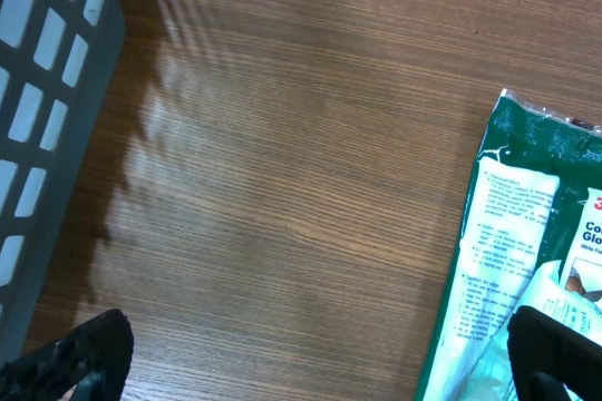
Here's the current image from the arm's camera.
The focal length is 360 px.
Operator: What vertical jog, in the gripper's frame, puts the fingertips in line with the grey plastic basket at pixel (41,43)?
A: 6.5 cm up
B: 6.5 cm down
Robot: A
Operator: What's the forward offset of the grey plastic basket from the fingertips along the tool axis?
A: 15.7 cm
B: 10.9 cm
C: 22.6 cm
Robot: B
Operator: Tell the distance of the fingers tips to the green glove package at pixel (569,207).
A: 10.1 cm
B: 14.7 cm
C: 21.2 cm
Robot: C
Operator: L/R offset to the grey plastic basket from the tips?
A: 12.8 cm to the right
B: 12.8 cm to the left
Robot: B
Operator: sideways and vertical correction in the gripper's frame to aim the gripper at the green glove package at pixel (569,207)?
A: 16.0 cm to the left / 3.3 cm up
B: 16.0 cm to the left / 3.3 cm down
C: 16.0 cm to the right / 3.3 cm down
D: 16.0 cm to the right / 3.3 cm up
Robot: C
